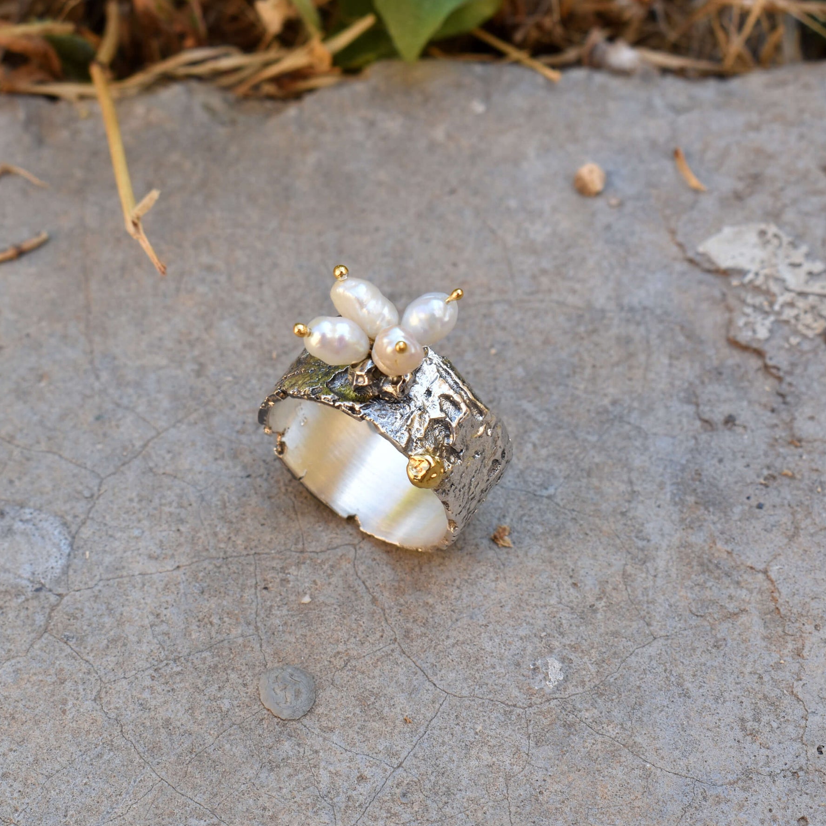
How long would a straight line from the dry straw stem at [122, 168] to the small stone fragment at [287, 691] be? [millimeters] About 56 mm
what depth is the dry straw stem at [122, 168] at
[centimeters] About 14.7 cm
